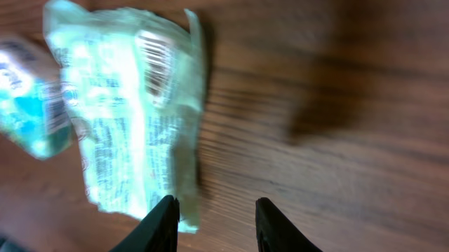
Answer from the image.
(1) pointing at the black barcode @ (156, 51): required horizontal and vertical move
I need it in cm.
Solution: 2.6 to the left, 6.0 up
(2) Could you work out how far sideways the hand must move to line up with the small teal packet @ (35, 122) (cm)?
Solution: 12.2 to the left
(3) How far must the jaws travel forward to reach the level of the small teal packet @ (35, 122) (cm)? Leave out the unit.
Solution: 6.2
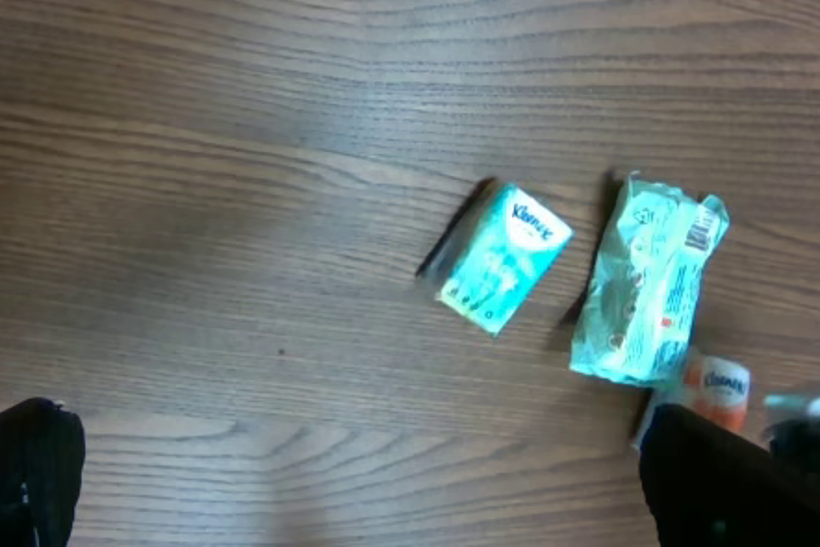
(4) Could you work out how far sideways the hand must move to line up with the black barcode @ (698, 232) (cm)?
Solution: 19.9 to the right
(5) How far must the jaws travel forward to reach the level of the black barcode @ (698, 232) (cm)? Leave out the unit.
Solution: 23.8
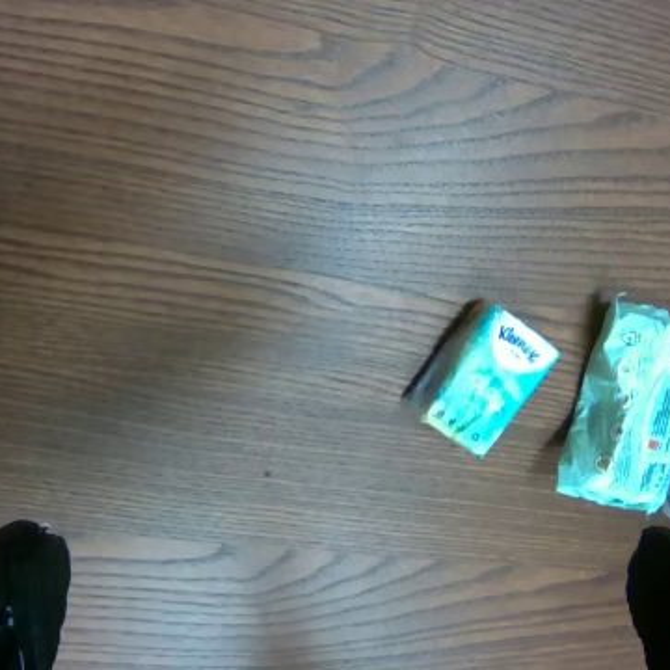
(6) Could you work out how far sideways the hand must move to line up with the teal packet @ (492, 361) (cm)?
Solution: 8.0 to the right
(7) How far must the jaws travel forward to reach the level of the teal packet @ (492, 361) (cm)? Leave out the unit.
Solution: 21.4
